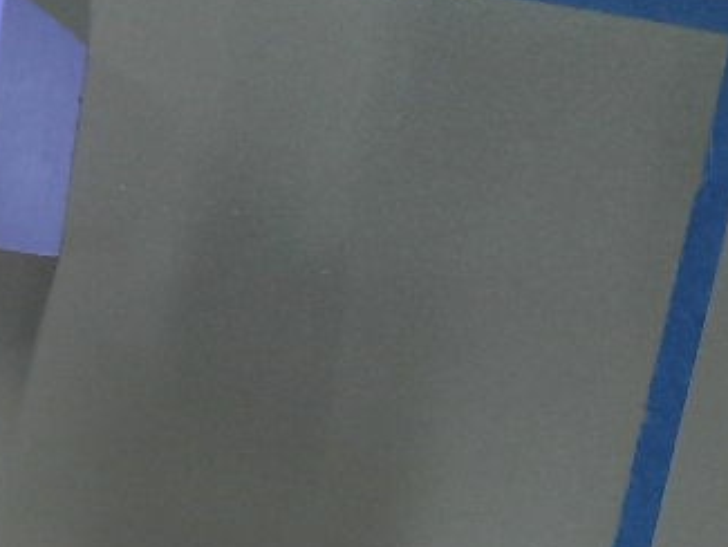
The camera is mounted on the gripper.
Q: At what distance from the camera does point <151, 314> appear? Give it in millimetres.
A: 292 millimetres
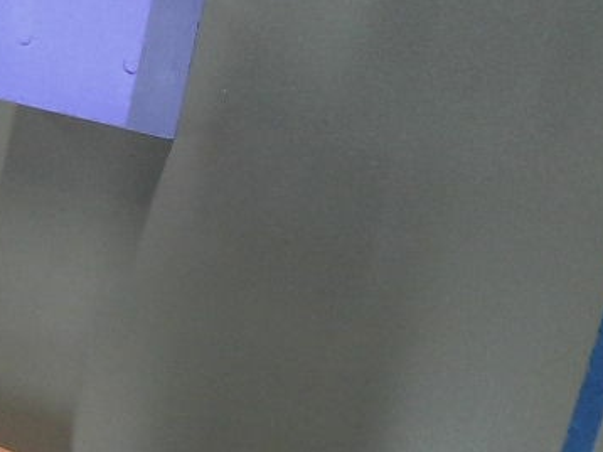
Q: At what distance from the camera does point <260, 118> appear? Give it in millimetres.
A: 296 millimetres
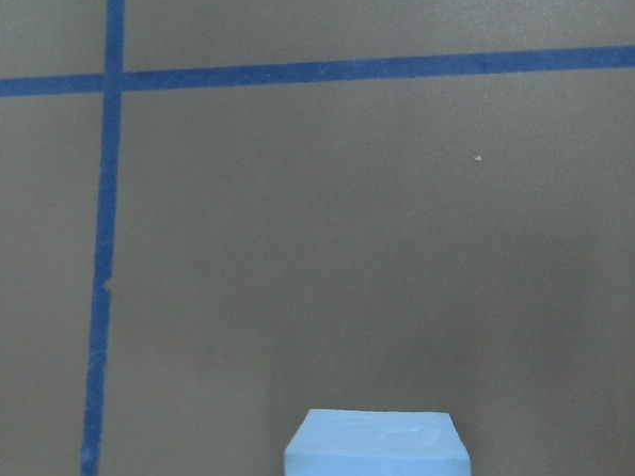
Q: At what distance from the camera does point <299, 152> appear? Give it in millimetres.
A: 220 millimetres
